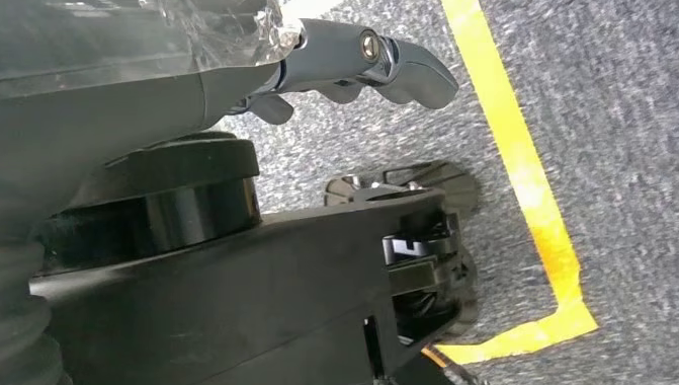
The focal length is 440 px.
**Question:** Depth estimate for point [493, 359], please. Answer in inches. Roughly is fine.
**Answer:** 19 inches

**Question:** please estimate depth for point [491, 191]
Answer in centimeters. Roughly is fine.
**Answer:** 46 centimeters

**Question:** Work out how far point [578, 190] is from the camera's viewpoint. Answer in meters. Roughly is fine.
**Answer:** 0.43 meters

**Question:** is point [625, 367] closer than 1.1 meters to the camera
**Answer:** yep

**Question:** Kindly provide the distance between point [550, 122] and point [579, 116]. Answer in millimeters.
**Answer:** 25 millimeters

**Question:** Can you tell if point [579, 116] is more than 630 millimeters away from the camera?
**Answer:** nope

